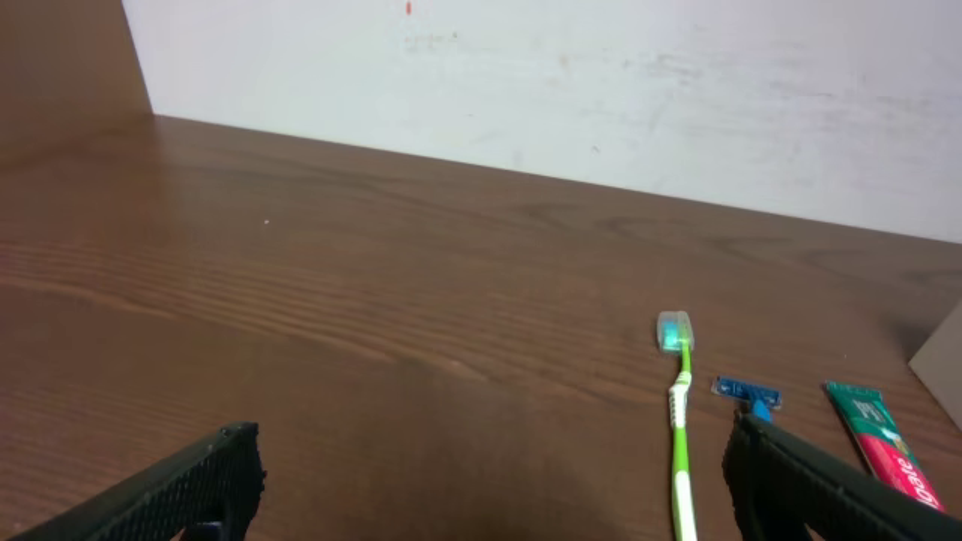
**Question:** If the toothpaste tube slid sideways at a constant speed, which way, right or left, would get it out of the photo later?
**Answer:** Left

**Question:** After a horizontal flip of this frame, like a selfie preview, where would the toothpaste tube appear: left or right?
**Answer:** Left

